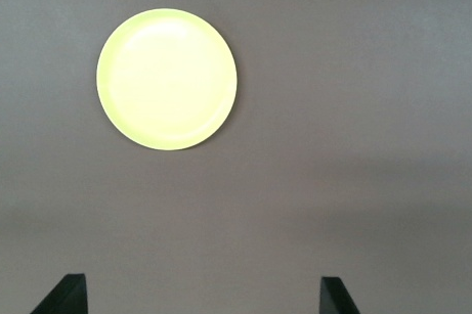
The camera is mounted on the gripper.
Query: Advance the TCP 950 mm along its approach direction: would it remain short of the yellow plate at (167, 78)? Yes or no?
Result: No
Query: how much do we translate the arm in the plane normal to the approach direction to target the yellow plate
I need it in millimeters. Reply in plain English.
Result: 75 mm to the left and 103 mm up in the gripper frame.
